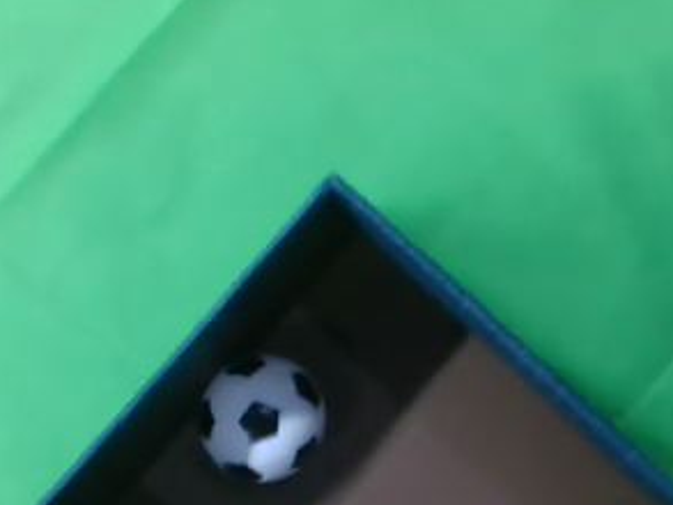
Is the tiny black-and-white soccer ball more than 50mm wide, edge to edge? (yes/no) No
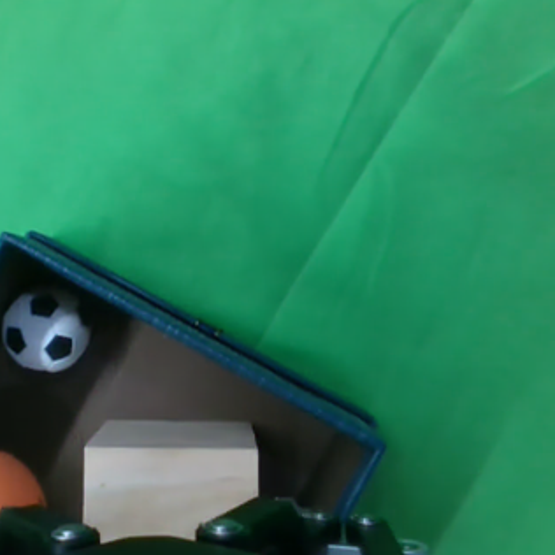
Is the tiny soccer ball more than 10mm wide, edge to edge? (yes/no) Yes
